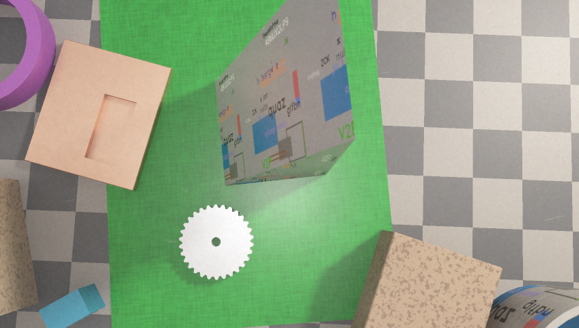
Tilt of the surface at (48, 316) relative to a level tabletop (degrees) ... 0
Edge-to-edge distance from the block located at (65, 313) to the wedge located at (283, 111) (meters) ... 0.12
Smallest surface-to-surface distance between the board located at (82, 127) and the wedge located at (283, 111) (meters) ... 0.03
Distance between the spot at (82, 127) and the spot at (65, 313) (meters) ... 0.14
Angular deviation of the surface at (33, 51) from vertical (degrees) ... 90
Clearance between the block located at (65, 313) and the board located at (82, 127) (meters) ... 0.07
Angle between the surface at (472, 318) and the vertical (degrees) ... 90
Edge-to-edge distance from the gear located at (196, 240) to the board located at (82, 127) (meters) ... 0.05
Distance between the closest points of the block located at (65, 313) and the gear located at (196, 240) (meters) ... 0.07
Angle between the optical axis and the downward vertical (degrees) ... 6
